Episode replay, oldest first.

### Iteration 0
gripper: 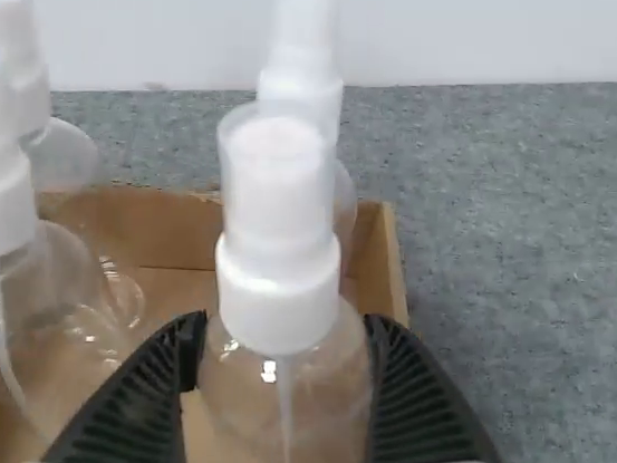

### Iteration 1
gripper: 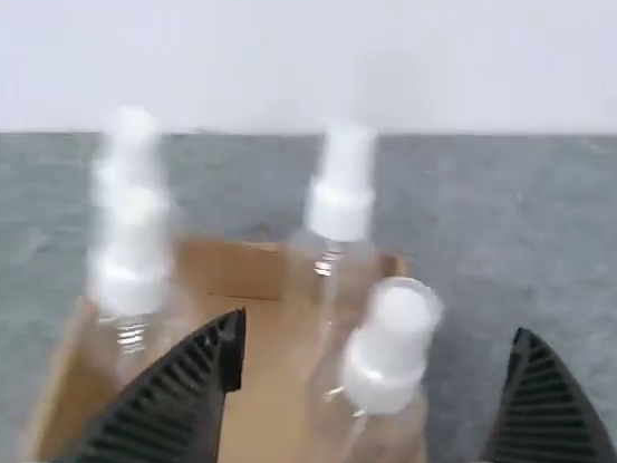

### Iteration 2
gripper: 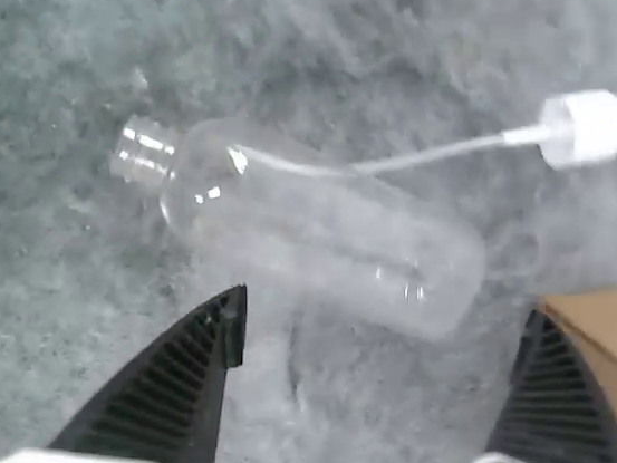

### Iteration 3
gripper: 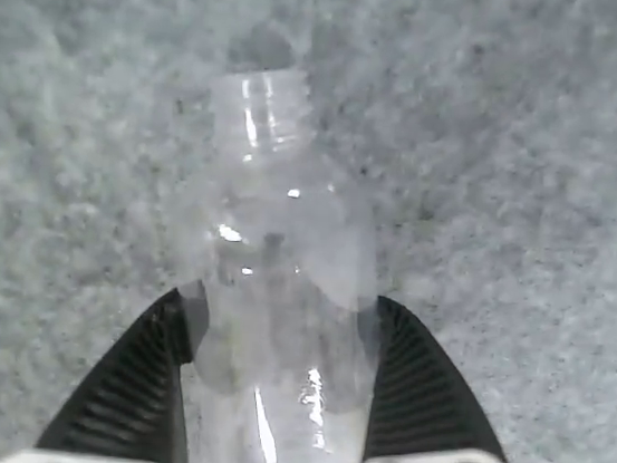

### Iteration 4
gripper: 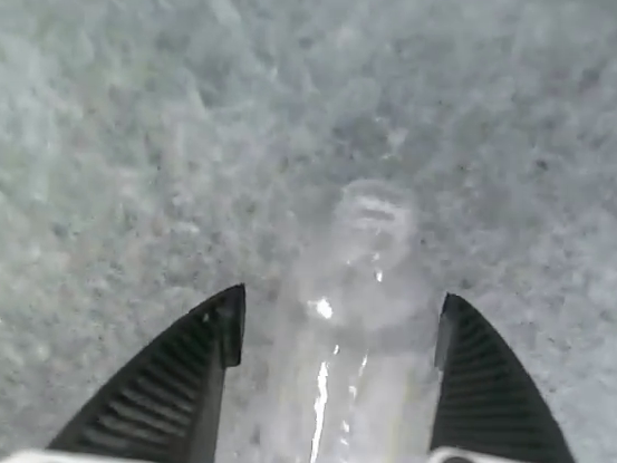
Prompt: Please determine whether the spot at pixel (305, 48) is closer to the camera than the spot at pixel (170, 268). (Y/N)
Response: Y.

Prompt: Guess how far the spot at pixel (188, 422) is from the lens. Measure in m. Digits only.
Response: 0.088

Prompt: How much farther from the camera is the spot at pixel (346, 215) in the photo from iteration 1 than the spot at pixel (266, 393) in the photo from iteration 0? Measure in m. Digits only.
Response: 0.152

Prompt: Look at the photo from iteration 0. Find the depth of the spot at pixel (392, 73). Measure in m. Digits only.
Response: 0.482

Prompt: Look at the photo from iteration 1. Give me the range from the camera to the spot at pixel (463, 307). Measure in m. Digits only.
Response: 0.386

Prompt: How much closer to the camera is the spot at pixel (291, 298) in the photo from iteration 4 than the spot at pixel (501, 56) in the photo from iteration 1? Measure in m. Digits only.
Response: 0.334

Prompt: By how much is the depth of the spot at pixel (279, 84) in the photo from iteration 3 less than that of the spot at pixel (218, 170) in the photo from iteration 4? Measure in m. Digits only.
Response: 0.027

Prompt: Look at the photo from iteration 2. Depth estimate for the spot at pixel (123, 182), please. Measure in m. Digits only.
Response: 0.162

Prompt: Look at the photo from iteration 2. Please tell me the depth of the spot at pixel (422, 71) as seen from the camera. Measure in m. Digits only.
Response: 0.163

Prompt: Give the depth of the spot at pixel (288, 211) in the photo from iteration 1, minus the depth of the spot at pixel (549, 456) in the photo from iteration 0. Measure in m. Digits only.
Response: 0.188

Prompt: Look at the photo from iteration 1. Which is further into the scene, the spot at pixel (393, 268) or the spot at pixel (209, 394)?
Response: spot at pixel (393, 268)

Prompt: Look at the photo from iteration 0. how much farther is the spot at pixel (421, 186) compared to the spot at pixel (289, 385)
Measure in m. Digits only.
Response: 0.281

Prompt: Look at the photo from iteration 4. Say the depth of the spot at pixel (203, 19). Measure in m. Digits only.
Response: 0.123

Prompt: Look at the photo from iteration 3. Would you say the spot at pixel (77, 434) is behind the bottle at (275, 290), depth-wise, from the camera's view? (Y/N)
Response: N.

